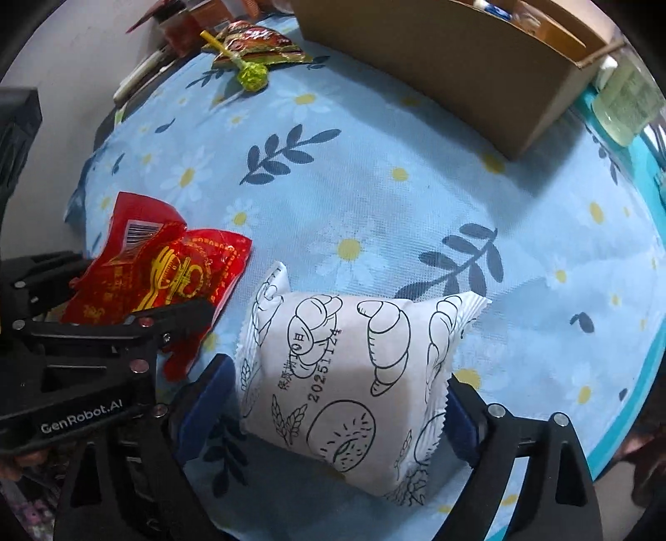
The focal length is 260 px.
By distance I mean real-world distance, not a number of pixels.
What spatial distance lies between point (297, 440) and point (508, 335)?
112 mm

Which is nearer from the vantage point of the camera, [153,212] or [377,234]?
[153,212]

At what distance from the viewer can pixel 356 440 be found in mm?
75

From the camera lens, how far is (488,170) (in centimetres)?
12.0

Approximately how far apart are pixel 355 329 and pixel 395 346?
14 mm

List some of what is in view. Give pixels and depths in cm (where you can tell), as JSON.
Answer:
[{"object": "white bread bag", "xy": [349, 382], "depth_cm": 7.8}, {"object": "box", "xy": [437, 53]}, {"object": "lollipop", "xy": [252, 77], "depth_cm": 14.7}, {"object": "desk", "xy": [374, 207], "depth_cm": 12.9}]

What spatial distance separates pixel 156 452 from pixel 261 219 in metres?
0.126

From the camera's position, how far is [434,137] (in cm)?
12.9

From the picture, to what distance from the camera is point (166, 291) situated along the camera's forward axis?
11.2 cm

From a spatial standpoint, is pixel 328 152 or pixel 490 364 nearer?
pixel 490 364

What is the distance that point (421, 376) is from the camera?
0.073 metres

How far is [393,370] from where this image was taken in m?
0.074

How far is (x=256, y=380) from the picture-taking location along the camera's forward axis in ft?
0.320

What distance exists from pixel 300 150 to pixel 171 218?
0.087 meters

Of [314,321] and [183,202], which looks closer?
[314,321]

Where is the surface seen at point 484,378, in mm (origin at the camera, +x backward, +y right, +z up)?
(-105, 79, -48)

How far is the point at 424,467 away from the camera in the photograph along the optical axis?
0.074 m

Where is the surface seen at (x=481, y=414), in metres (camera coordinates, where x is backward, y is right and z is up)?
(-0.068, 0.053, -0.045)
